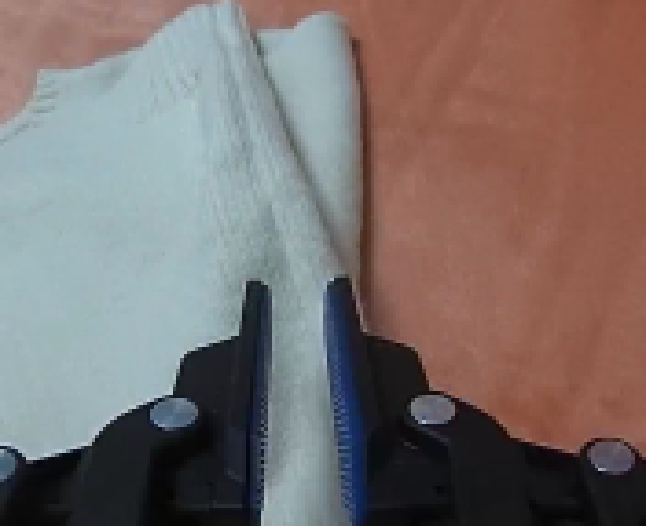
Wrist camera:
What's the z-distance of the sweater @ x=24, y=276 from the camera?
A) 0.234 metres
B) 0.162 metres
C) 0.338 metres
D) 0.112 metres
A

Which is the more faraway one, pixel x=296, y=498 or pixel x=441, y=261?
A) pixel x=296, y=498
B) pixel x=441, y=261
B

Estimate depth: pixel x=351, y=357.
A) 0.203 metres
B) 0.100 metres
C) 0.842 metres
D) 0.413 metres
B

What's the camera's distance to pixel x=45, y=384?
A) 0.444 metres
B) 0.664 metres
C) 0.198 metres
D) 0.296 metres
C

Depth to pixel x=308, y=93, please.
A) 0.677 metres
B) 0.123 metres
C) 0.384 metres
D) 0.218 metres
D

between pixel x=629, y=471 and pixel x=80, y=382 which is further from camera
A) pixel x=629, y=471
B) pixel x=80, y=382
B

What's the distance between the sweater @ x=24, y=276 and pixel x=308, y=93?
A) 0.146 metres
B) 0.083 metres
A

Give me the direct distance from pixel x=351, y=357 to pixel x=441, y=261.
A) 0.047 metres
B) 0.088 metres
B

